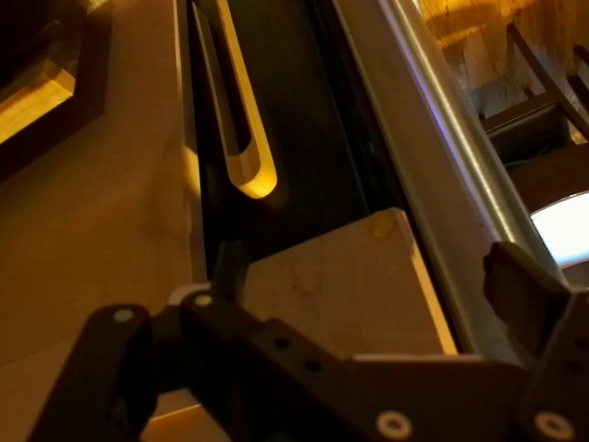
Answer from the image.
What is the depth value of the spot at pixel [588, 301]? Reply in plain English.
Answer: The camera is separated from the spot at pixel [588, 301] by 11.8cm.
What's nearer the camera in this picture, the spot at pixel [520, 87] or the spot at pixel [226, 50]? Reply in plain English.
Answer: Comparing how far the spot at pixel [520, 87] and the spot at pixel [226, 50] are from the camera, the nearer is the spot at pixel [226, 50].
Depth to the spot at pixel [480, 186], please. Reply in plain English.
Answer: The scene depth at the spot at pixel [480, 186] is 23.6cm.
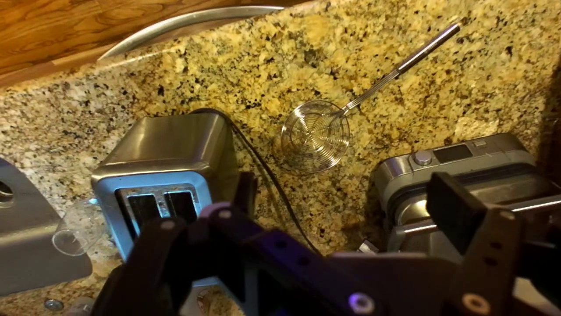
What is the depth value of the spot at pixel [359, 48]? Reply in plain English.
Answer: The camera is separated from the spot at pixel [359, 48] by 57.5cm.
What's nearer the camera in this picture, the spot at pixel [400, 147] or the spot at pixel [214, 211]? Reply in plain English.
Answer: Comparing how far the spot at pixel [400, 147] and the spot at pixel [214, 211] are from the camera, the nearer is the spot at pixel [214, 211].
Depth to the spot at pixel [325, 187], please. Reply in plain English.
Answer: The scene depth at the spot at pixel [325, 187] is 72.4cm.
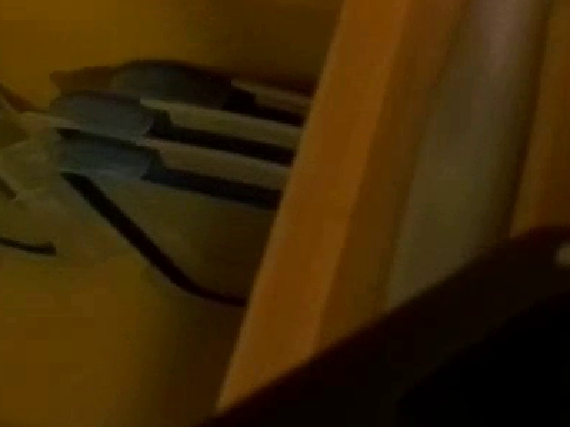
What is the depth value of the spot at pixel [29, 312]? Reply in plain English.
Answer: The camera is separated from the spot at pixel [29, 312] by 57.1cm.
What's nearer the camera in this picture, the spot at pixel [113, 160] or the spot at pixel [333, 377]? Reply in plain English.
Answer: Comparing how far the spot at pixel [113, 160] and the spot at pixel [333, 377] are from the camera, the nearer is the spot at pixel [333, 377].
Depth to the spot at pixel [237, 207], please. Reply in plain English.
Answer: The scene depth at the spot at pixel [237, 207] is 37.4cm.
